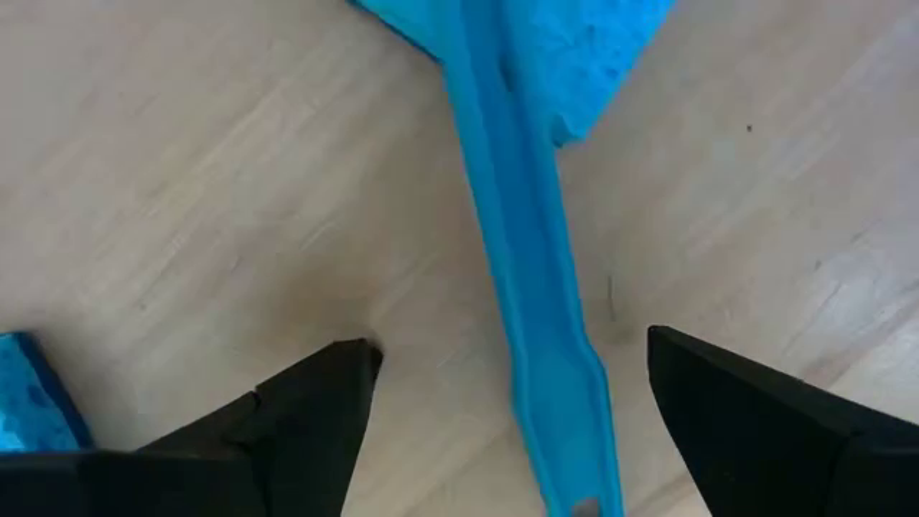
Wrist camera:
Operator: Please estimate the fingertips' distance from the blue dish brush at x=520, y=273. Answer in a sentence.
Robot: The gap between the jaw tips and the blue dish brush at x=520, y=273 is about 0.9 inches.
